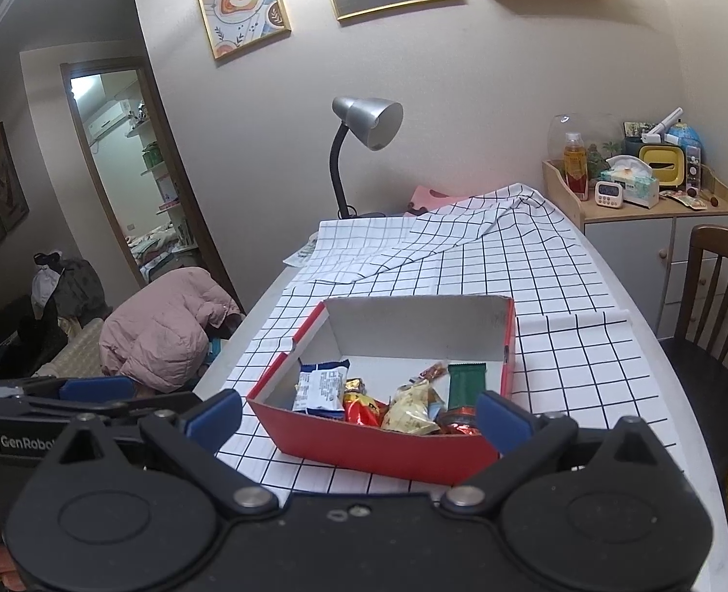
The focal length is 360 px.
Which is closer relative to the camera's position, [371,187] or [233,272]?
[371,187]

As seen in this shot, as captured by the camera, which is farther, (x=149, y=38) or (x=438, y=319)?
(x=149, y=38)

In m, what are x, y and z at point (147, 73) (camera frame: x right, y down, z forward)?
(-1.709, -1.798, 2.097)

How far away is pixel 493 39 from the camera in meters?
0.843

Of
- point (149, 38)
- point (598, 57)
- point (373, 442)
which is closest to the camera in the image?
point (373, 442)

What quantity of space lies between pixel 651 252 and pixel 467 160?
24.62 inches

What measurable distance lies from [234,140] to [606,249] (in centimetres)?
123.6

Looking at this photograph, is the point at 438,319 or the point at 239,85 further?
the point at 239,85

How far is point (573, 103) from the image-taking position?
876 mm

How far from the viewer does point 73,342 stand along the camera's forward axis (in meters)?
1.478

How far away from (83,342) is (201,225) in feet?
4.857

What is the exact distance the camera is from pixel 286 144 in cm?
114.6

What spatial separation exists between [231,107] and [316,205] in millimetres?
485

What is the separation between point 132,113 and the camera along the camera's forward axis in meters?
2.563

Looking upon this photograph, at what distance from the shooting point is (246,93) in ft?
3.501

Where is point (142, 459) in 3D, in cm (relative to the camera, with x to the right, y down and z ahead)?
(-5.7, 4.1, 7.3)

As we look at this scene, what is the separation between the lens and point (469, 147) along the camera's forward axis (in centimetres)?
104.0

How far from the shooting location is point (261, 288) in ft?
4.857

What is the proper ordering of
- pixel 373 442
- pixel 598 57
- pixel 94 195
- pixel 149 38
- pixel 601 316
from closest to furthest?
1. pixel 373 442
2. pixel 601 316
3. pixel 598 57
4. pixel 149 38
5. pixel 94 195

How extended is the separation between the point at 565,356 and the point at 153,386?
112.6 centimetres

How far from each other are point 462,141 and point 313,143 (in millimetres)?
486

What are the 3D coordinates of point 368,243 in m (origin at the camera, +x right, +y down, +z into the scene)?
(0.013, -0.142, 0.978)

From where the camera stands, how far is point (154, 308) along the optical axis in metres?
1.098
